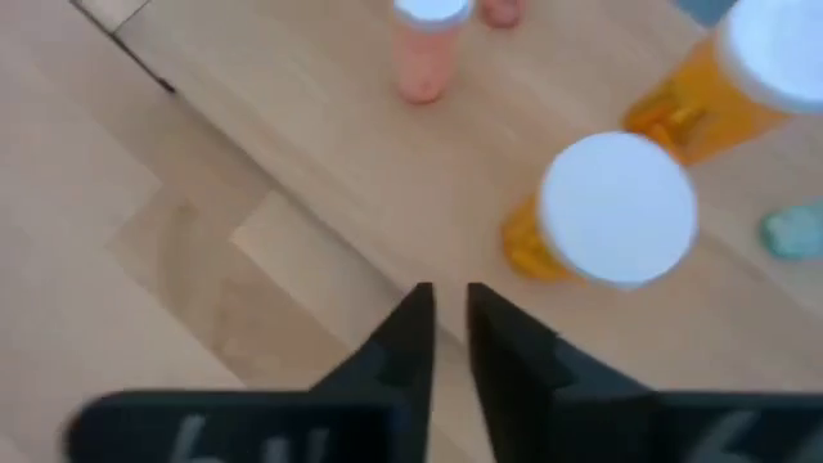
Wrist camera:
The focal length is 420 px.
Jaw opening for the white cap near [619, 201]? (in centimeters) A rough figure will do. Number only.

4

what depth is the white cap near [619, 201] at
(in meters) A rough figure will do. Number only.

0.12

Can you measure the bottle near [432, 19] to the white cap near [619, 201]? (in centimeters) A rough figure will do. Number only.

8

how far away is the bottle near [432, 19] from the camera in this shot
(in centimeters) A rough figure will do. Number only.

13

